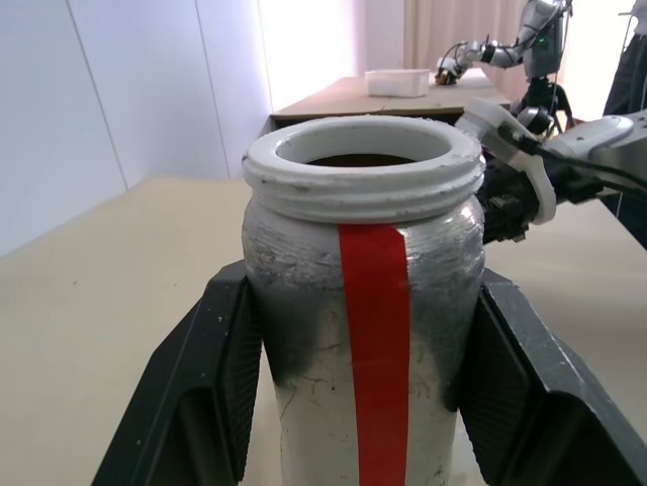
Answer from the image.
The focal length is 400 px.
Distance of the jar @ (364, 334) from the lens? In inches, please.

~2.5 inches.

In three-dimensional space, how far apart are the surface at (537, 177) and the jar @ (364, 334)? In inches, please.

~11.1 inches.

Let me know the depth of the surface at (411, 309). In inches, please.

~2.5 inches.

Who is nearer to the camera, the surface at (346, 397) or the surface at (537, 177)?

The surface at (346, 397).

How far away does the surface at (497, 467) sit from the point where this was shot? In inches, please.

~2.5 inches.

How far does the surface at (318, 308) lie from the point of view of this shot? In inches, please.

~2.5 inches.

